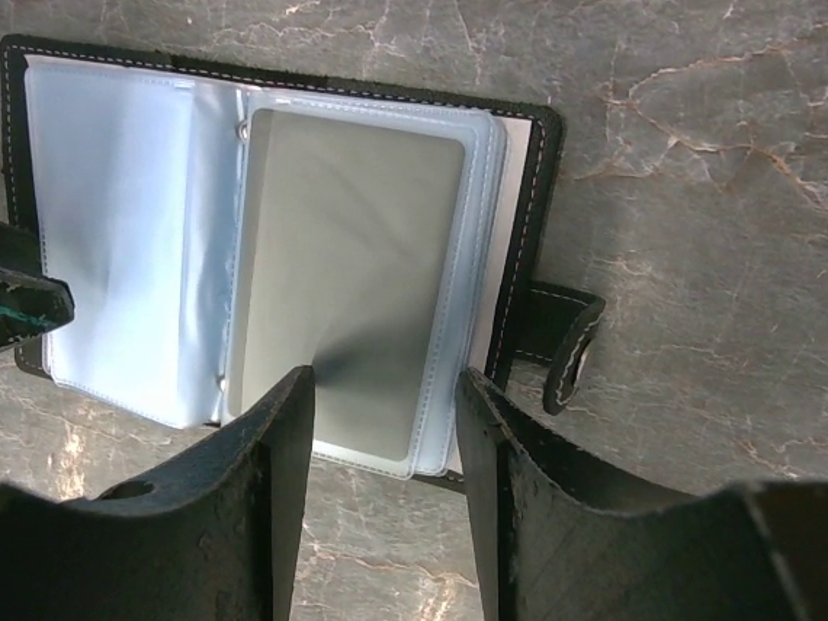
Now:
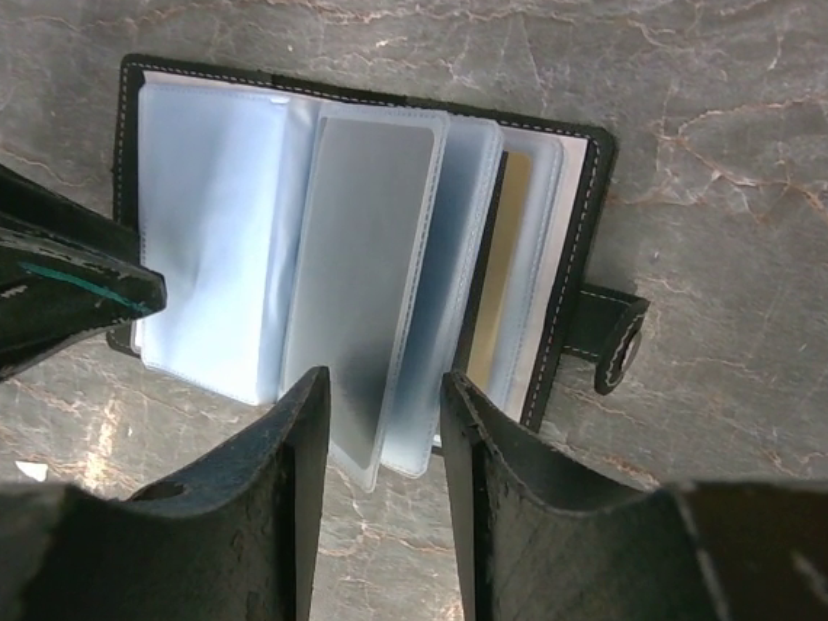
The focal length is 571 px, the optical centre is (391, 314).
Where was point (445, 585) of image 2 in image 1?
[408, 604]
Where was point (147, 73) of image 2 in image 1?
[30, 57]
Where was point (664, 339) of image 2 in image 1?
[625, 327]
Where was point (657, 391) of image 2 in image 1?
[621, 384]
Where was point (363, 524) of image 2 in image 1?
[316, 545]
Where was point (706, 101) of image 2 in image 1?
[657, 57]
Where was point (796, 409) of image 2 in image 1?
[771, 395]
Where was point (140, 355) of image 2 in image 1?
[51, 376]
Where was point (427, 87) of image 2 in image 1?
[347, 59]
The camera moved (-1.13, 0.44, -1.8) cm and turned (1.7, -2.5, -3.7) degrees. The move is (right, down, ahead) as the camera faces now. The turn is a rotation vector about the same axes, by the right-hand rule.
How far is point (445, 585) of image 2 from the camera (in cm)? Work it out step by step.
In image 1: (408, 604)
Lens distortion: small
With the camera's turn undone = (408, 604) rotated by (-1.7, 2.5, 3.7) degrees = (414, 627)
Shift in y = 627 - 585 = 42 px
Pixels from centre = 627 - 314 = 313 px
Depth = (focal length × move down - pixels from centre × move ahead) / shift = (571 × 0.44 - 313 × (-1.8)) / 42 = (251.24 - (-563.4)) / 42 = 814.64 / 42 = 19.4 cm
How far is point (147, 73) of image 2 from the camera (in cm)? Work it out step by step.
In image 1: (30, 57)
Lens distortion: small
With the camera's turn undone = (30, 57) rotated by (-1.7, 2.5, 3.7) degrees = (84, 62)
Shift in x = 84 - 147 = -63 px
Pixels from centre = 84 - 391 = -307 px
Depth = (focal length × move right - pixels from centre × move ahead) / shift = (571 × (-1.13) - (-307) × (-1.8)) / (-63) = (-645.23 - 552.6) / (-63) = -1197.83 / (-63) = 19.0 cm
